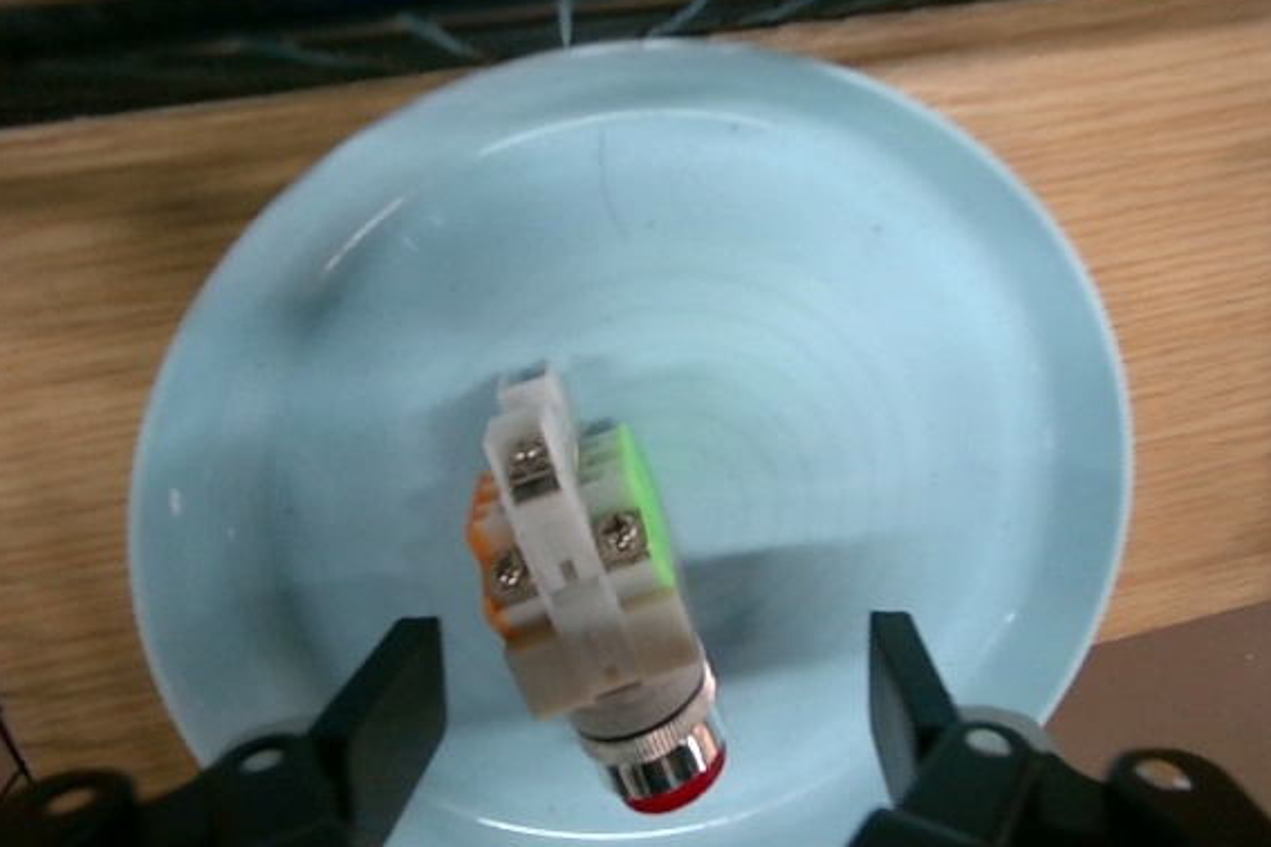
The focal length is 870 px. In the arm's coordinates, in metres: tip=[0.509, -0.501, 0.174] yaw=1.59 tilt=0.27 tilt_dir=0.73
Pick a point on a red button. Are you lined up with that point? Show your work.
Red button: pixel (586, 603)
Where the gripper would land: (658, 647)
Offset right in the image ~ -0.014 m
Offset up in the image ~ 0.022 m
Image right, in the arm's axes = (cos(yaw), sin(yaw)) = (cos(1.59), sin(1.59)) = (-0.019, 1.000)
Image up, in the arm's axes = (-sin(yaw), cos(yaw)) = (-1.000, -0.019)
Move = offset right * image right + offset up * image up = -0.014 * (-0.019, 1.000) + 0.022 * (-1.000, -0.019) = (-0.022, -0.014) m
Goal = tip + move = (0.509, -0.501) + (-0.022, -0.014) = (0.487, -0.515) m
Distance to move = sqrt((-0.022)**2 + (-0.014)**2) = 0.026 m
Lined up (within 0.02 m)? 0.026 >= 0.02, so no
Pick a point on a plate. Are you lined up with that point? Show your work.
Plate: pixel (841, 265)
Where the gripper would land: (658, 647)
Offset right in the image ~ 0.043 m
Offset up in the image ~ 0.065 m
Image right, in the arm's axes = (cos(yaw), sin(yaw)) = (cos(1.59), sin(1.59)) = (-0.019, 1.000)
Image up, in the arm's axes = (-sin(yaw), cos(yaw)) = (-1.000, -0.019)
Move = offset right * image right + offset up * image up = 0.043 * (-0.019, 1.000) + 0.065 * (-1.000, -0.019) = (-0.066, 0.042) m
Goal = tip + move = (0.509, -0.501) + (-0.066, 0.042) = (0.443, -0.459) m
Distance to move = sqrt((-0.066)**2 + 0.042**2) = 0.078 m
Lined up (within 0.02 m)? 0.078 >= 0.02, so no
